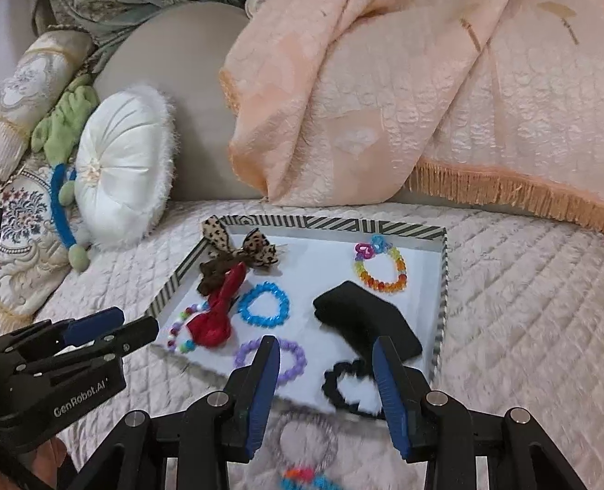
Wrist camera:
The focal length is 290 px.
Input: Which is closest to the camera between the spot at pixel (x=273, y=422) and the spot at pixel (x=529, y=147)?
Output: The spot at pixel (x=273, y=422).
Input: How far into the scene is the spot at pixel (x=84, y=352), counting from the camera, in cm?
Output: 11.3 cm.
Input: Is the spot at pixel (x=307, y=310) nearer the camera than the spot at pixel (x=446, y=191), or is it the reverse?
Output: The spot at pixel (x=307, y=310).
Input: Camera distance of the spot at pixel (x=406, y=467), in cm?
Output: 15.8 cm.
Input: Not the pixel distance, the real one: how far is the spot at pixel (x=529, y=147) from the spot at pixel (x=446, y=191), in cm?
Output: 14.0 cm.
